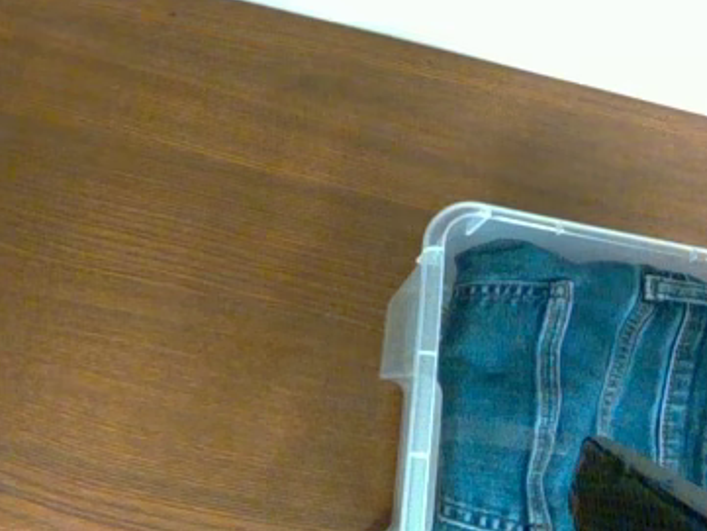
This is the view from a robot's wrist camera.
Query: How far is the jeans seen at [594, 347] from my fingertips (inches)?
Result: 12.5 inches
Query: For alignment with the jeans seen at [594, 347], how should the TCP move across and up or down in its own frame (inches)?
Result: right by 7.2 inches, then down by 5.2 inches
